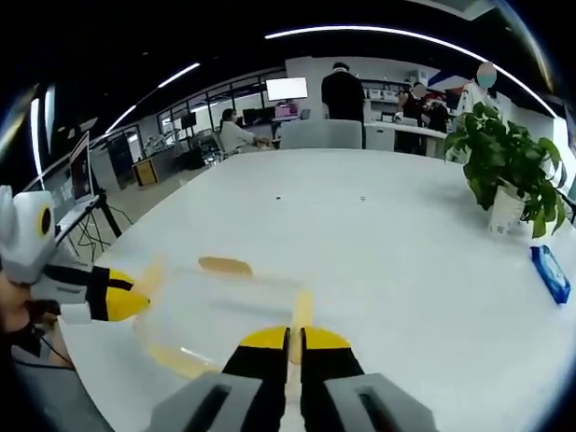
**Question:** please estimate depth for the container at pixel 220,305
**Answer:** 9 inches

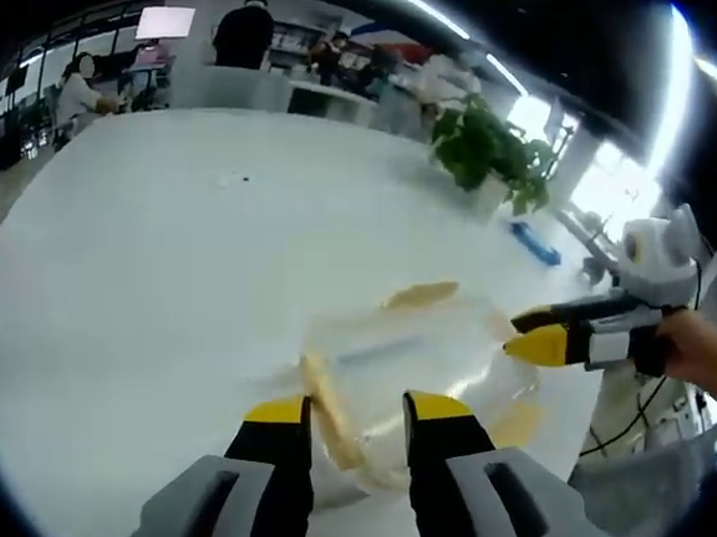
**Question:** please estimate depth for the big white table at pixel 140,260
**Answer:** 8 inches

